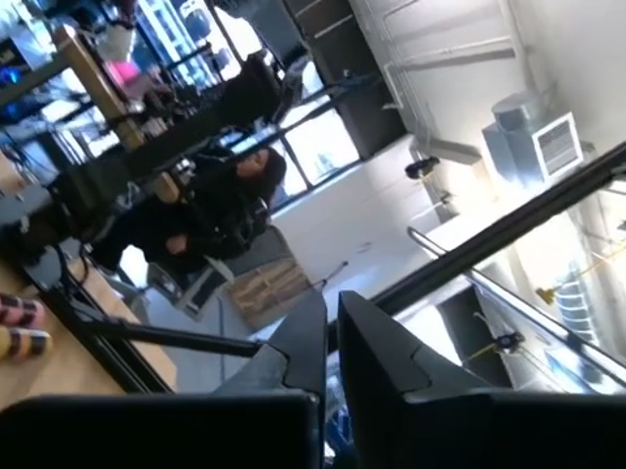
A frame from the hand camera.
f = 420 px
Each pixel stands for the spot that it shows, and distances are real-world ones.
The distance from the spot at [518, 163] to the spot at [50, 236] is 3.14 m.
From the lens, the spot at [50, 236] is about 0.53 m away.
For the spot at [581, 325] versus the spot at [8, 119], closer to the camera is the spot at [8, 119].
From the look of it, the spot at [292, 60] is 0.48 m from the camera.
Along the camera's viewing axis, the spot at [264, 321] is 5.32 m out.
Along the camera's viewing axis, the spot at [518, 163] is 3.06 m out.
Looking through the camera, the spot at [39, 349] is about 0.45 m away.
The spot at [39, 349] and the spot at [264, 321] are 4.98 m apart.
